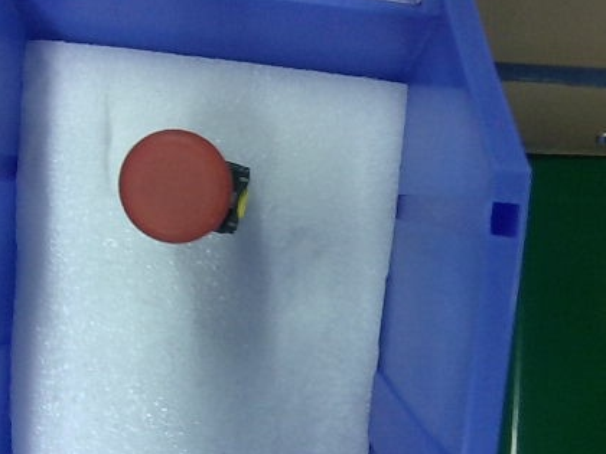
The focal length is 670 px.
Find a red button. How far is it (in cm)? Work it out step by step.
Location: (176, 180)
Edges: (150, 134), (201, 236)
Size in pixels = √((201 - 150)² + (236 - 134)²) = 114 px
Real size ≈ 3.8 cm
Depth = focal length × real size / size in pixels = 670 × 3.8 / 114 = 22.3 cm
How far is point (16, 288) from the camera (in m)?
0.289
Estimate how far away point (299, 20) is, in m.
0.269
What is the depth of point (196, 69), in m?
0.292
